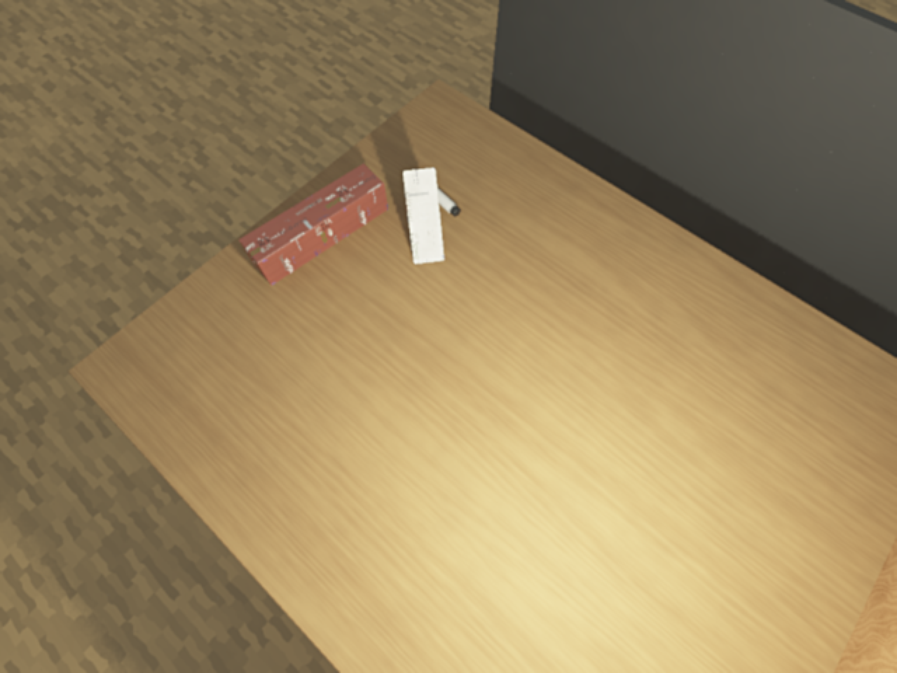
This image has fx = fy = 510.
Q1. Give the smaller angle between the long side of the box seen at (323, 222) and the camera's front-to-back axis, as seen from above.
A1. 49°.

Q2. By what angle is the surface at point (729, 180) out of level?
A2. 90°.

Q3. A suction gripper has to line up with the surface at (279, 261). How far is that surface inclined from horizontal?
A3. 90°.

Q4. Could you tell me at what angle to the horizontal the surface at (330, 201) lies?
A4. 0°.

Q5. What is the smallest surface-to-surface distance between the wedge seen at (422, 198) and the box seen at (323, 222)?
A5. 3.7 cm.

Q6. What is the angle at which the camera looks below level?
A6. 65°.

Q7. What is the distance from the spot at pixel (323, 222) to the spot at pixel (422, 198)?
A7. 16.1 cm.

